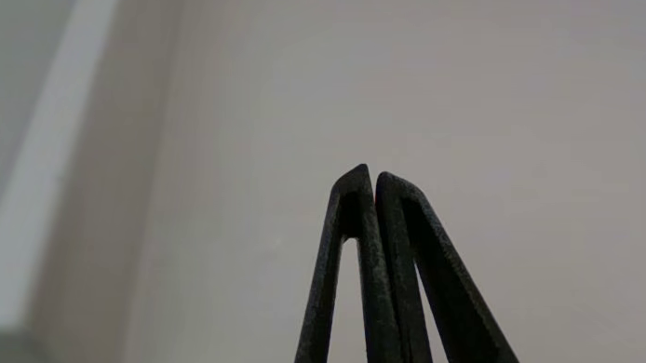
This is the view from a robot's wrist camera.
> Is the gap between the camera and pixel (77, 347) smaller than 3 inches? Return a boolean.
false
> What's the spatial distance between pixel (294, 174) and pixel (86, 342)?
Around 4.4 inches, point to point.
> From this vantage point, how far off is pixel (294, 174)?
The camera is 10.2 inches from pixel (294, 174).
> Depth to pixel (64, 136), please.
6.9 inches or so.
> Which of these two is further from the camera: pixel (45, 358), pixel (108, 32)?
My answer is pixel (108, 32).
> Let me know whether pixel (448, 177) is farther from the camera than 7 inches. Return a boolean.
true
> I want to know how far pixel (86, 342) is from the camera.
Maybe 7.0 inches.
